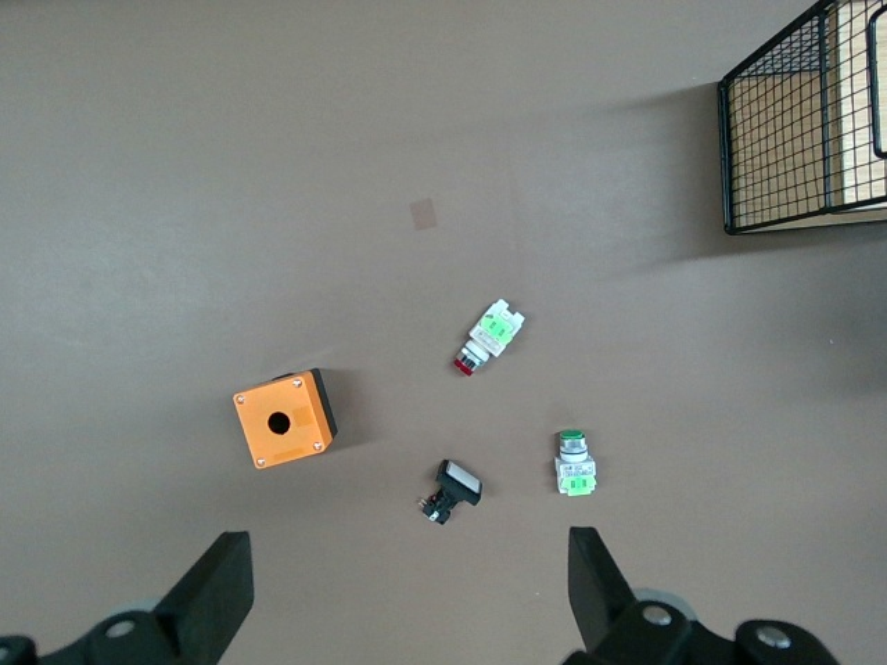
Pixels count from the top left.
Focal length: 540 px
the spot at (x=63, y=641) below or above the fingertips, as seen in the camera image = below
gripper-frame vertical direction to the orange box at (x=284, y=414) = down
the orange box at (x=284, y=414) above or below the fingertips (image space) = above
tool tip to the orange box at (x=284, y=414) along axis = 35.3 centimeters
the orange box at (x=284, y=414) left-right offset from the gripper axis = left: 14.8 centimeters
